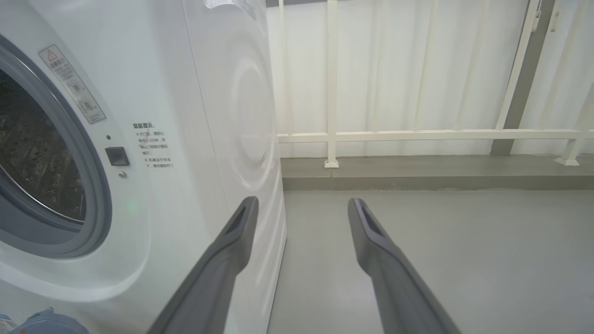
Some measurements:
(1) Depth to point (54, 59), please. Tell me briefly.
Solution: Around 0.213 m.
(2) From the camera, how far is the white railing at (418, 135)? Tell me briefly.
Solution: I'd estimate 1.115 m.
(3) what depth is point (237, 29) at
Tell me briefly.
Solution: Depth: 0.347 m.
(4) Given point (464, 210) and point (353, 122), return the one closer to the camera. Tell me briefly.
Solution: Point (464, 210) sits closer.
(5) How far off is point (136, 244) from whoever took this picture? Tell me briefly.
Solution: It's roughly 0.316 m from the lens.
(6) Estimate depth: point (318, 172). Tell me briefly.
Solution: 1.147 m from the camera.
